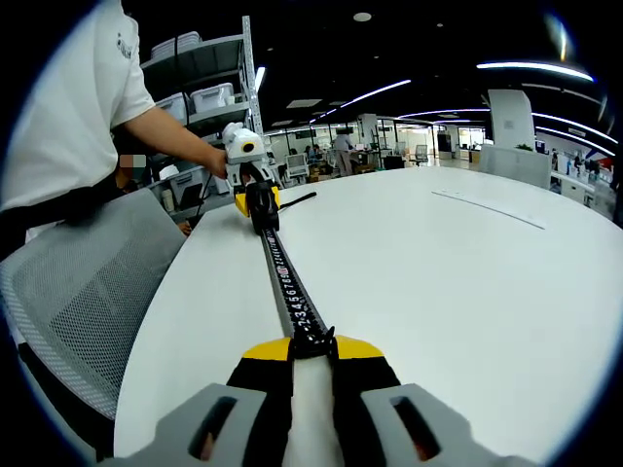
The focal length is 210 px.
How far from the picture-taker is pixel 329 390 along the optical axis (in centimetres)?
9.4

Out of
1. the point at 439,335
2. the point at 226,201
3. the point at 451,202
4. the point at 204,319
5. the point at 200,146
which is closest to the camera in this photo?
the point at 439,335

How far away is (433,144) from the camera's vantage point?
5.09 m

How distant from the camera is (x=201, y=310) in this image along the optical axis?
0.566 feet

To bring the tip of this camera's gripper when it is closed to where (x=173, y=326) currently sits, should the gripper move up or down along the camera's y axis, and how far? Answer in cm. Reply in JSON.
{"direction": "down", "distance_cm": 2.2}

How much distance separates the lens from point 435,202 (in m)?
0.36

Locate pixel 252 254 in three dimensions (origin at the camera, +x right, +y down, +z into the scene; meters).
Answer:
(-0.087, 0.021, 0.276)

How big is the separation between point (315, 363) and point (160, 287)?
242 mm

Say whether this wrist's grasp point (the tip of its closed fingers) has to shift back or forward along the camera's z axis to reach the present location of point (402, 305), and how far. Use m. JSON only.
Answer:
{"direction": "forward", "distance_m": 0.022}

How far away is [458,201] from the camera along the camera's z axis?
0.36m

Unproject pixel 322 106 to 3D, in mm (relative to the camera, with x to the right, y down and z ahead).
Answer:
(222, -3879, 5082)

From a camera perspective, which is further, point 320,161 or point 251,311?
point 320,161

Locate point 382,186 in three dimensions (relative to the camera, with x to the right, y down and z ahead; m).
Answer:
(0.193, -0.154, 0.556)

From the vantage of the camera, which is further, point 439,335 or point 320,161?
point 320,161

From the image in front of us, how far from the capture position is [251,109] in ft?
3.15

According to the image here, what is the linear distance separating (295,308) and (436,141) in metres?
6.93

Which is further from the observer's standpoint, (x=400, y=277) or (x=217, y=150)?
(x=217, y=150)

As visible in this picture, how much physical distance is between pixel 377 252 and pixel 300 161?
418.0 centimetres

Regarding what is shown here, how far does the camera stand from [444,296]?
0.469ft

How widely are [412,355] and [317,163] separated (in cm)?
569.8

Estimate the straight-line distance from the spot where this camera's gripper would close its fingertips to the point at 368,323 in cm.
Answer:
3.7

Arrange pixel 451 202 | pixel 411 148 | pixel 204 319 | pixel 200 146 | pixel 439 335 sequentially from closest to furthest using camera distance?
pixel 439 335 → pixel 204 319 → pixel 451 202 → pixel 200 146 → pixel 411 148

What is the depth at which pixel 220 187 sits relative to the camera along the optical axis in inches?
51.05

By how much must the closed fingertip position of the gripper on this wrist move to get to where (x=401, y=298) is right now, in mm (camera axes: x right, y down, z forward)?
(68, -13, 29)

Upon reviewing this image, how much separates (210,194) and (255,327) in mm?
1475

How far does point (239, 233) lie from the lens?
1.197 feet

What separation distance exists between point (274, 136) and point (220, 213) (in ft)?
18.65
